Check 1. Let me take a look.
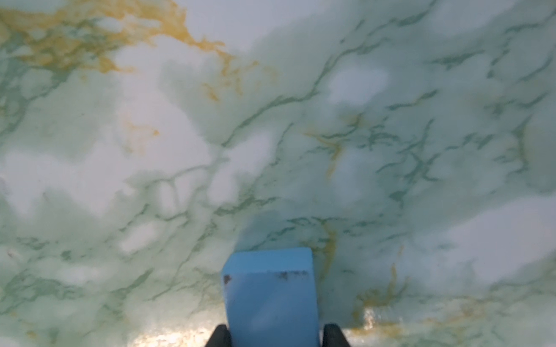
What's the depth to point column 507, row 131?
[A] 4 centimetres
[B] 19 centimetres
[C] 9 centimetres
C
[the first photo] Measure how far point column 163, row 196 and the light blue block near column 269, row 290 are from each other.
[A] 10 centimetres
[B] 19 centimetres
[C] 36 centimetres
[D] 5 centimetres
D
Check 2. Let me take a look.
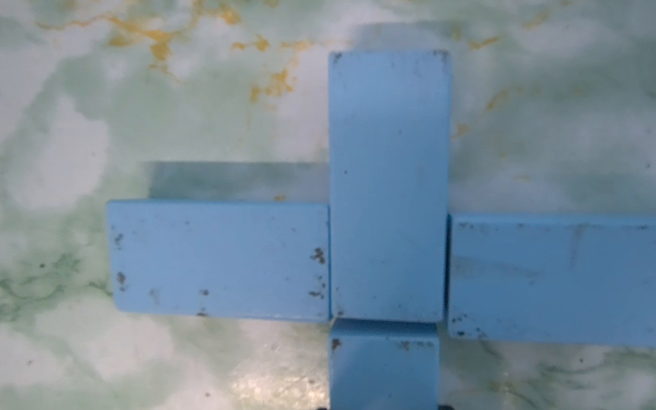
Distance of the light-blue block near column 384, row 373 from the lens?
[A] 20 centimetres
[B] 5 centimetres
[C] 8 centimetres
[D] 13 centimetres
C
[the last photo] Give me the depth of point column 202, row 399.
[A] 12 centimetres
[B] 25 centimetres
A
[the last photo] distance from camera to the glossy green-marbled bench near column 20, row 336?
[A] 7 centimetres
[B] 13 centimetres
B
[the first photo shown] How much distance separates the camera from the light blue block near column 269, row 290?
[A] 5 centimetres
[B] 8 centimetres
B
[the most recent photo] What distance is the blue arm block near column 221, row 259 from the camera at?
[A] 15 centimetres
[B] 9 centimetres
B
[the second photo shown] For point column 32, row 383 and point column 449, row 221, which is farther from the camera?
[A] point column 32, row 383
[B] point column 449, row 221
A
